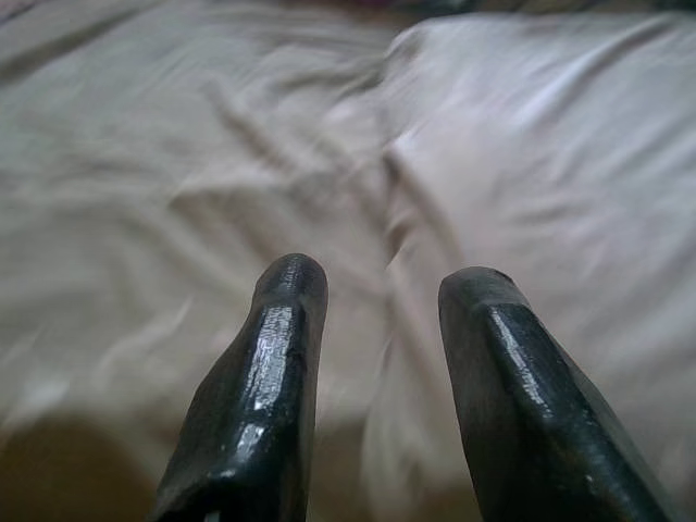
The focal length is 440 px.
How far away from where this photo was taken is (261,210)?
0.407 metres

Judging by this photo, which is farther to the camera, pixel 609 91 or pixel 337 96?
pixel 337 96

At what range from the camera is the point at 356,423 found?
0.897 feet

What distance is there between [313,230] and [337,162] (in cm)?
10.3

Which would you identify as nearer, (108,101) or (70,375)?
(70,375)

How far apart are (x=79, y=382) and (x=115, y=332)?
0.138 feet

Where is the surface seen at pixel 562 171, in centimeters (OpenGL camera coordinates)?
(14.5, 6.2, -29.9)

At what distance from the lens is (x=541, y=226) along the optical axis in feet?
0.842

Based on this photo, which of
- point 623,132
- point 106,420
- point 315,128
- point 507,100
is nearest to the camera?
point 106,420

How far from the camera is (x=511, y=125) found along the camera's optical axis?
1.163 feet

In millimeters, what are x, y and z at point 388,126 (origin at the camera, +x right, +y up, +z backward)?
(46, 166, -537)

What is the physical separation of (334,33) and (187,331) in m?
0.685

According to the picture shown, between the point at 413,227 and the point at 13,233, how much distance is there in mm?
357

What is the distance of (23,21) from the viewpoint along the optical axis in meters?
0.793

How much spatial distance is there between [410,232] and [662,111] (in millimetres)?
248

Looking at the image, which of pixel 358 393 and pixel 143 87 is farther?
pixel 143 87

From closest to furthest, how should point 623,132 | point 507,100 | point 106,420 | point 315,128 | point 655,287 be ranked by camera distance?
point 655,287 < point 106,420 < point 623,132 < point 507,100 < point 315,128

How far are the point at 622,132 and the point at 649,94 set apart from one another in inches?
3.44

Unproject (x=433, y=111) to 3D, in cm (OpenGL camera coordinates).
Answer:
(7.5, 13.9, -40.2)

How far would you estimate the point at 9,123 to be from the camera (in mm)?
520

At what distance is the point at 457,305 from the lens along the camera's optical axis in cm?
8.7

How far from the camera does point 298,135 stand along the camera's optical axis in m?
0.513

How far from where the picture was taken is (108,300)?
1.114 ft
